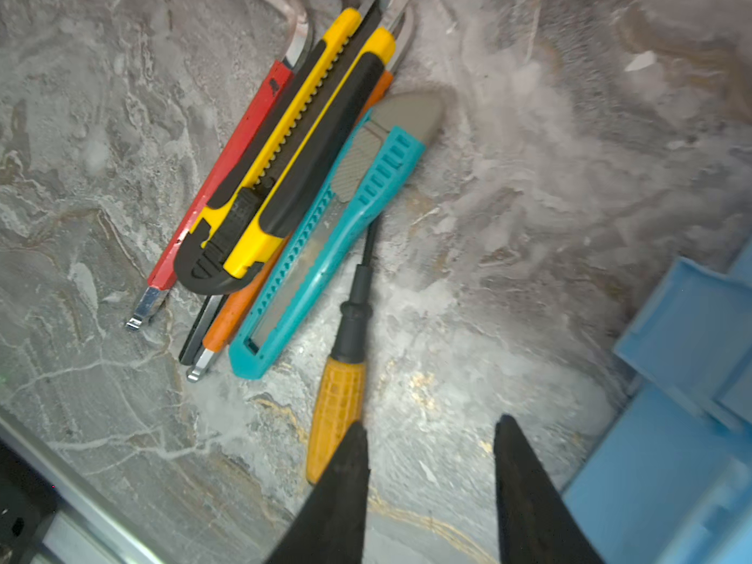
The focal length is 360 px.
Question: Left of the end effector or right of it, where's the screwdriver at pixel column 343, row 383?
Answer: Left

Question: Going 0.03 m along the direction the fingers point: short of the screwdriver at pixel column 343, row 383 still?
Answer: Yes

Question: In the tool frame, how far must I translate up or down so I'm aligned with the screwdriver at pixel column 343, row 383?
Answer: Down: 0.043 m

